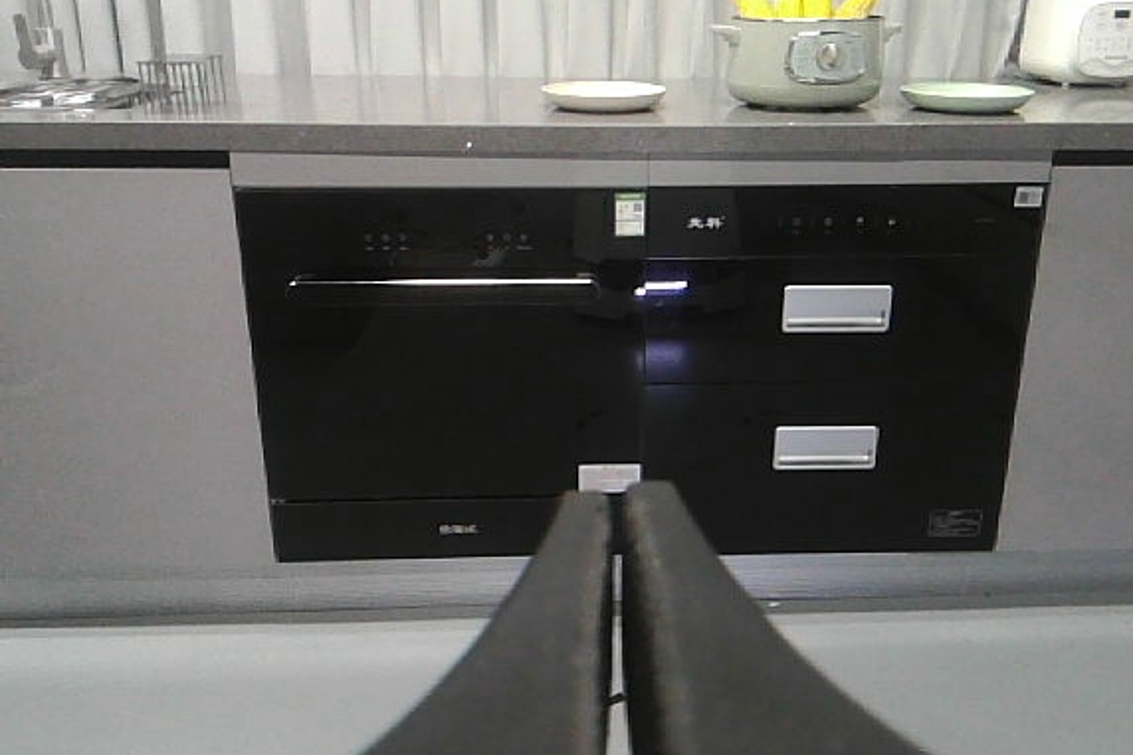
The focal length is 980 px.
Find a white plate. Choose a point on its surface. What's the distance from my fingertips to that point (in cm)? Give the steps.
Where the fingertips would meet: at (612, 549), depth ≈ 12.0 cm
White plate: at (605, 94), depth ≈ 160.0 cm
Forward = object depth - fingertip depth = 160.0 - 12.0 = 148.0 cm
Right of the fingertips ≈ -0.9 cm
Down from the fingertips ≈ -37.3 cm
Total distance = √(forward² + right² + down²) = √(148.0² + (-0.9)² + (-37.3)²) = 152.6 cm
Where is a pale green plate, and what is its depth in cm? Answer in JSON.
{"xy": [965, 98], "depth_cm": 145.4}
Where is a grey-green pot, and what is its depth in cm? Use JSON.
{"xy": [807, 66], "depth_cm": 144.8}
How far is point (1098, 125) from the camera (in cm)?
140.6
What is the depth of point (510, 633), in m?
0.084
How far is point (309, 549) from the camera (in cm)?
158.7
